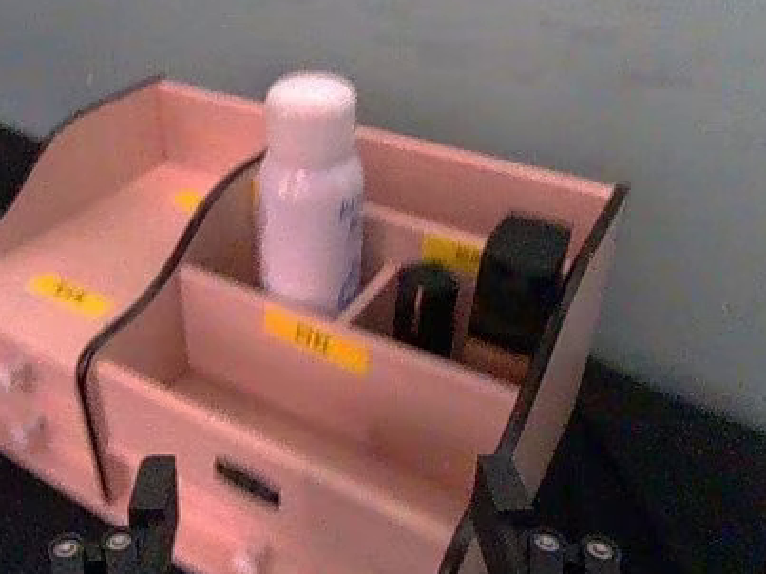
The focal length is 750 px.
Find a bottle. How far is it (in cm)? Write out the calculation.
Location: (310, 173)
Opposite edges: (309, 73), (309, 308)
Size in pixels = 308 − 73 = 235 px
Physical size ≈ 9.9 cm
Distance from the camera = focal length × physical size / size in pixels = 750 × 9.9 / 235 = 31.6 cm
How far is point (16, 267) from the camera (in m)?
0.39
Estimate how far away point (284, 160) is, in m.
0.29
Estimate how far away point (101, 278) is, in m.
0.38
